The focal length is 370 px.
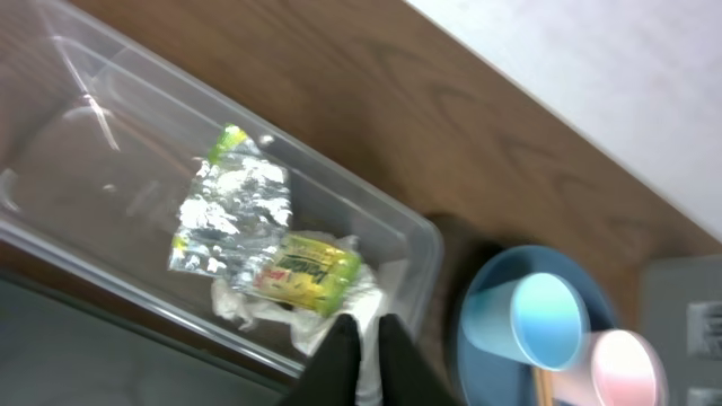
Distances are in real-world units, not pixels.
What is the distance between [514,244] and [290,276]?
27.5 centimetres

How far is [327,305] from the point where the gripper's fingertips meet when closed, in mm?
197

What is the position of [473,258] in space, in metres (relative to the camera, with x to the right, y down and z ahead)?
(0.118, 0.060, 0.397)

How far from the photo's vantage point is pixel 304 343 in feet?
0.945

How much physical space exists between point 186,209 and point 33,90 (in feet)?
0.510

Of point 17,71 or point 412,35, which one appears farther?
point 412,35

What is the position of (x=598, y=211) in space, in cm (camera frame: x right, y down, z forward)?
(32.0, 1.0, 49.6)

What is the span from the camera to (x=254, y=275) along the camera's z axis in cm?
27.4

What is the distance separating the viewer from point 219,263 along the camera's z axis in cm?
26.6

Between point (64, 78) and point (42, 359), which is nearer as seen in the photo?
point (42, 359)

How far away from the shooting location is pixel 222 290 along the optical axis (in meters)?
0.277

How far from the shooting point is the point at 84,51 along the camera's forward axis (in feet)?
0.822

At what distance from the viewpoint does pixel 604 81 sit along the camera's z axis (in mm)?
448

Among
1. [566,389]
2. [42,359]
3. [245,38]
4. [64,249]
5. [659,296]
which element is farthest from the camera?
[659,296]

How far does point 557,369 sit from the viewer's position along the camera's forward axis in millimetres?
289

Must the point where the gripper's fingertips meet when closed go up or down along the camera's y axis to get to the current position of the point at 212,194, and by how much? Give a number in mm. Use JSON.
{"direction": "up", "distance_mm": 40}

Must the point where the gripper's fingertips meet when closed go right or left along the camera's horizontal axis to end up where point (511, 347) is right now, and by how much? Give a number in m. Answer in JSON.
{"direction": "right", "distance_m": 0.120}

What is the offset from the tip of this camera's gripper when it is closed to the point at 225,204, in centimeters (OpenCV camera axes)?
(-10.1, -3.3, 17.3)

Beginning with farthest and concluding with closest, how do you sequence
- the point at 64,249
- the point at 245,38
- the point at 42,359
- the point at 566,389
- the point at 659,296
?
the point at 659,296, the point at 245,38, the point at 566,389, the point at 64,249, the point at 42,359

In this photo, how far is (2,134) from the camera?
0.881ft

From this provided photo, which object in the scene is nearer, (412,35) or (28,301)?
(28,301)

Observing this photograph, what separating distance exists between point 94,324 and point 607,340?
1.357 feet

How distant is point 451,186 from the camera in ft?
1.367

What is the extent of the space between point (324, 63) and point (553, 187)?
0.329 meters

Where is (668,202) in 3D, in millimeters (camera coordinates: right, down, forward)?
(470, -2, 559)

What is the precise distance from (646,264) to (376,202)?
0.452 metres

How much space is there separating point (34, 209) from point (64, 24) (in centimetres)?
13.3
